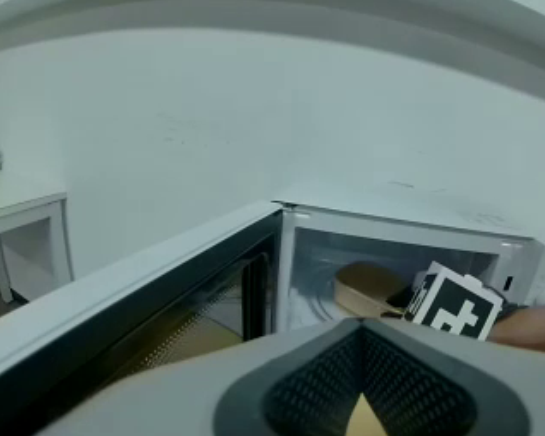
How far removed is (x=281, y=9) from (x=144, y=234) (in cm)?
80.6

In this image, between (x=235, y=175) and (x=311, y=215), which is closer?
(x=311, y=215)

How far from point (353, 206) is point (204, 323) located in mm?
219

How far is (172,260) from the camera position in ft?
0.545

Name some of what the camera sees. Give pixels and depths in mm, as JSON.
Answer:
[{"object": "container", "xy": [364, 289], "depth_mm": 416}]

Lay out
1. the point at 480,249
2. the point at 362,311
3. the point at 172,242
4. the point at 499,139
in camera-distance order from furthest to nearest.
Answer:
the point at 499,139 > the point at 362,311 > the point at 480,249 > the point at 172,242

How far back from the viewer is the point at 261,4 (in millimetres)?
590

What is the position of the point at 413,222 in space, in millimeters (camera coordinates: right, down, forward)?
(164, 7, 273)

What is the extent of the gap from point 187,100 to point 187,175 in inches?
8.55

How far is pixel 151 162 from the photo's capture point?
2.651 ft

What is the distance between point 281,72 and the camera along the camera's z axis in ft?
2.059

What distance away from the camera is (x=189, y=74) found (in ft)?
2.294

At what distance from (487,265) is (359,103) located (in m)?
0.491

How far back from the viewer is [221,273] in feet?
0.704

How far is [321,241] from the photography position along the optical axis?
0.606 metres

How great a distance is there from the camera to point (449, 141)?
550 mm

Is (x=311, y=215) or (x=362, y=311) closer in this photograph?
(x=311, y=215)

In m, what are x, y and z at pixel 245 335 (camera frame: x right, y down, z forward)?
(-0.036, 0.140, 0.307)
